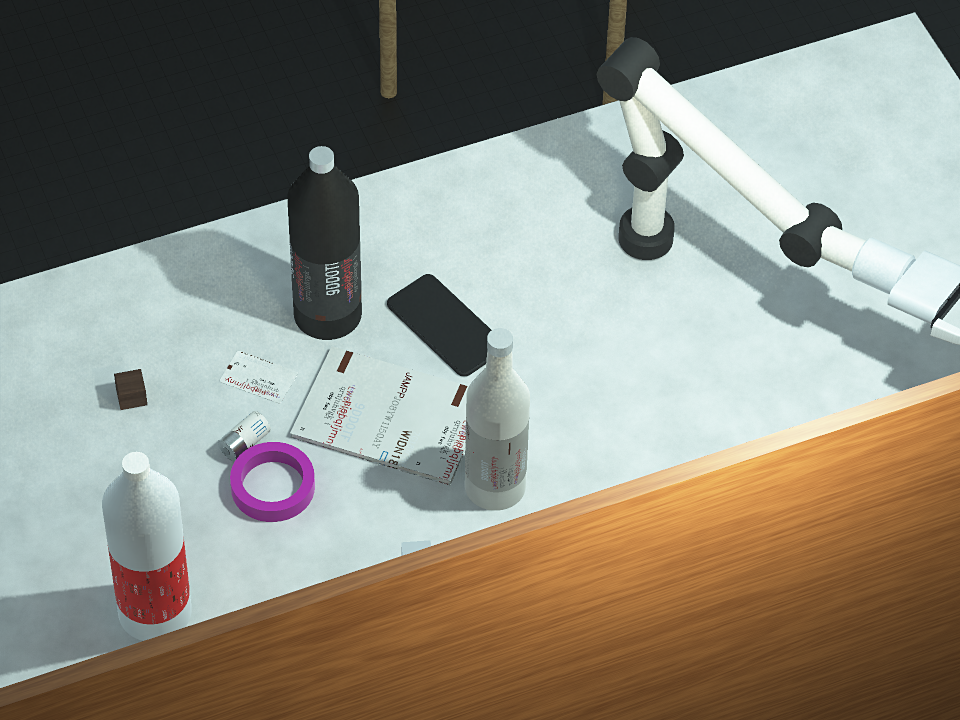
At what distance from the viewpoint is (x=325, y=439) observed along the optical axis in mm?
3818

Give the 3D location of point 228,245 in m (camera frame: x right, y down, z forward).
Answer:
(-0.329, -0.150, 4.014)

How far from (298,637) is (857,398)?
110.2 cm

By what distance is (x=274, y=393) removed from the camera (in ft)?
12.699

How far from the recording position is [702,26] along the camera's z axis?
5334mm

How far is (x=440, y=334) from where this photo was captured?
3921mm

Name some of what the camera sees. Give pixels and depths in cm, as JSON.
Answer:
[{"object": "bottle", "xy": [497, 429], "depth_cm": 363.2}, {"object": "cube", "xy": [130, 389], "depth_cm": 382.9}]

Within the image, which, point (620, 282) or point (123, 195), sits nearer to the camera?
point (620, 282)

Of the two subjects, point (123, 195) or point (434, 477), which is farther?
point (123, 195)

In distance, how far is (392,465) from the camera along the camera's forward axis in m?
3.804

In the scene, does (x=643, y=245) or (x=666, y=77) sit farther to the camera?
(x=666, y=77)

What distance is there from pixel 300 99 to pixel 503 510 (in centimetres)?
161.4

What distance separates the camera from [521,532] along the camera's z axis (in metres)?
3.040

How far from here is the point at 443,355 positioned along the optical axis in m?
3.901

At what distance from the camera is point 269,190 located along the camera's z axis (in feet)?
16.724

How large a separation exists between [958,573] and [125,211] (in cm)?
201.1

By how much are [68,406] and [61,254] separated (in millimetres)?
1189

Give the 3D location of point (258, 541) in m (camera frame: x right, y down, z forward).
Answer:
(-0.270, 0.221, 3.738)
